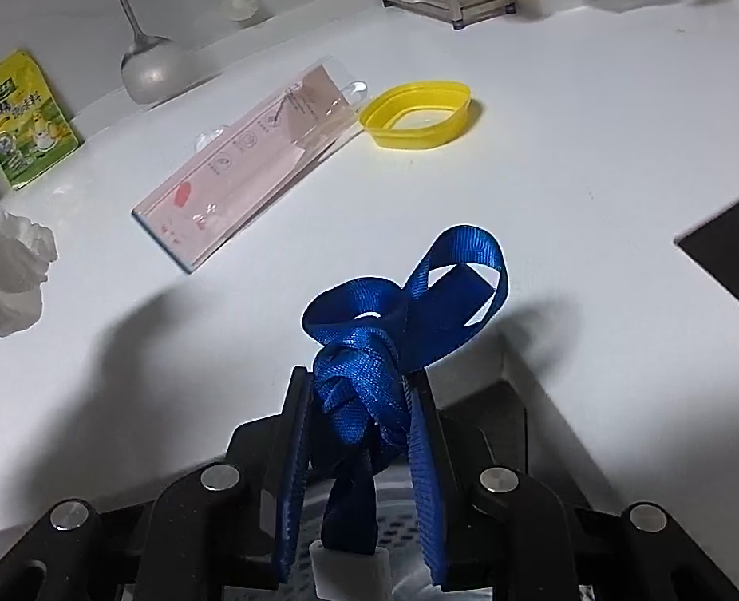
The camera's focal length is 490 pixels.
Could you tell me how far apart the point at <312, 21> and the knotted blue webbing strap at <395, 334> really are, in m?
around 0.639 m
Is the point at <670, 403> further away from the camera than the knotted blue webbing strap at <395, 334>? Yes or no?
yes
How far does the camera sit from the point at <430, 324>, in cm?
around 12.3 cm
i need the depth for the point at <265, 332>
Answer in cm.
around 23.0 cm
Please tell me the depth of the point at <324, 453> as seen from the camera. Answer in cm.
around 10.8 cm
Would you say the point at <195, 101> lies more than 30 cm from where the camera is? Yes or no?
yes
